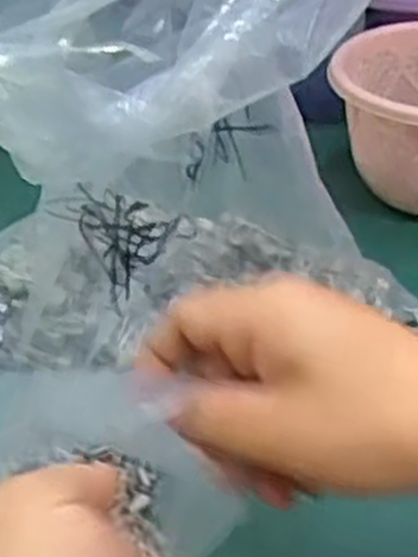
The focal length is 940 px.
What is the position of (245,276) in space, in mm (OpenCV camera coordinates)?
(20, -2, 527)

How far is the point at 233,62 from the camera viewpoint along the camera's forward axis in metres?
0.353

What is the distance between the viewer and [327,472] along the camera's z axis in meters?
0.294

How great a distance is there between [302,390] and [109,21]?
292 mm

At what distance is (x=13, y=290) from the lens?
48.8 cm

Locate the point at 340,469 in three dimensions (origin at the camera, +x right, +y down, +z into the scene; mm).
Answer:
(39, 58, 292)

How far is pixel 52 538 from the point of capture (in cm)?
20.7

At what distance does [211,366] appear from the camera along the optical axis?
33.0 cm

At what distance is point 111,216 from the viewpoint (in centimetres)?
41.5

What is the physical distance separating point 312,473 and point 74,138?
0.163 meters

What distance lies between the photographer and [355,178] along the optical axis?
2.112 feet

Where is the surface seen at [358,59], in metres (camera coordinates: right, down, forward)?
(0.101, -0.149, 0.643)

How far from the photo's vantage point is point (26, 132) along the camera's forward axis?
0.389 meters

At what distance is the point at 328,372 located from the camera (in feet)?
0.951

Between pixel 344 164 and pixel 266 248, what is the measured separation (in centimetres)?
16.5

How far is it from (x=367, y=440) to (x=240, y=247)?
25.0 cm
